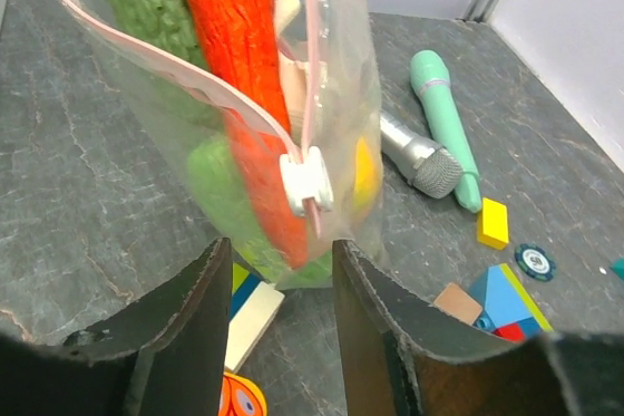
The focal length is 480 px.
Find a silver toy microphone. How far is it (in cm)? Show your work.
Position in the image: (432, 172)
Endpoints: (402, 174), (425, 137)
Size in pixels = sqrt((425 - 402)**2 + (174 - 137)**2) = 44 px
Actual size ~ 4.1 cm
Distance = focal length * actual size / size in pixels = 480 * 4.1 / 44 = 44.7 cm
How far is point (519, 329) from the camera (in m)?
0.35
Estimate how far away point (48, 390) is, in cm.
4.0
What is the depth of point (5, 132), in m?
0.40
